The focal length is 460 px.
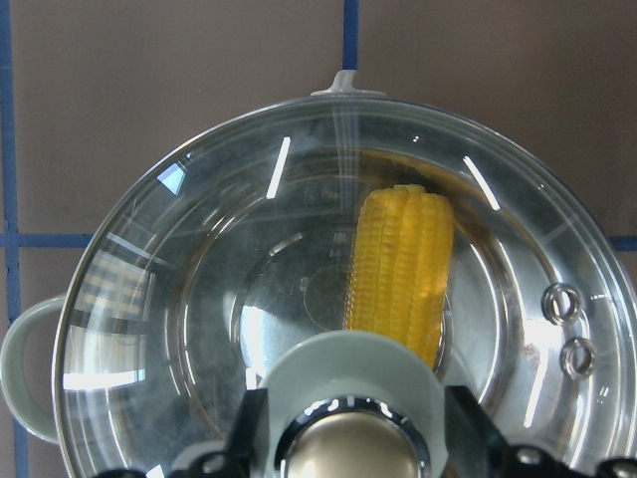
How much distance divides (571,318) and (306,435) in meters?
0.137

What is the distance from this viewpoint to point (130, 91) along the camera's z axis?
31.7cm

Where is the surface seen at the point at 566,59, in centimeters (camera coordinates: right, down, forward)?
(16.0, -11.7, 30.3)

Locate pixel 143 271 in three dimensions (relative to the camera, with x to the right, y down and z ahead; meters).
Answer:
(-0.083, 0.016, 0.210)

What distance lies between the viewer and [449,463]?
0.155 metres

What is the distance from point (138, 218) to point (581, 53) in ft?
0.964

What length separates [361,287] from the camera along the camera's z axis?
23.7 centimetres

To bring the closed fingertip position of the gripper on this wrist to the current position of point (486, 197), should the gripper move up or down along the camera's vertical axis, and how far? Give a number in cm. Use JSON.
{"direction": "up", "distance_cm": 7.7}

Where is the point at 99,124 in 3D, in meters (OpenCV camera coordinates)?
(-0.157, -0.077, 0.319)

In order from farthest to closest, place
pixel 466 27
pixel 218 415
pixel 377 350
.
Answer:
pixel 466 27 > pixel 218 415 > pixel 377 350

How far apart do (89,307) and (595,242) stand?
0.692 ft

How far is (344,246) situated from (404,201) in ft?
0.236

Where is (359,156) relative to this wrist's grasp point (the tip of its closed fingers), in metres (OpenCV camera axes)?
(0.005, -0.096, 0.047)

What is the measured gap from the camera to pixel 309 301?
0.293 m

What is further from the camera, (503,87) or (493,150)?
(503,87)

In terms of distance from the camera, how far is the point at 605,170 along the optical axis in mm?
308

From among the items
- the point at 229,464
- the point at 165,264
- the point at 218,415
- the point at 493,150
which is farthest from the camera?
the point at 218,415

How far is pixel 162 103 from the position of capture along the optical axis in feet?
1.038

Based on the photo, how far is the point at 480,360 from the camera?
25.7cm

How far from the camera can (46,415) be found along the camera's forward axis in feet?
0.708

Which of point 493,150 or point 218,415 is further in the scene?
point 218,415

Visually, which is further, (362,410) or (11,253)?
(11,253)

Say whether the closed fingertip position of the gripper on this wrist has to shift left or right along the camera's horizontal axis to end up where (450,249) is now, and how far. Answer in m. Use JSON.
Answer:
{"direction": "right", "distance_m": 0.052}

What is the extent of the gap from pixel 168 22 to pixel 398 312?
24.7 centimetres

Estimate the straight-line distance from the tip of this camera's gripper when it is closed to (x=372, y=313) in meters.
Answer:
0.075

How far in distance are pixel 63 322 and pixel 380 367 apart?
13.1cm

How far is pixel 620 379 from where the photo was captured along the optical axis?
19.2 cm
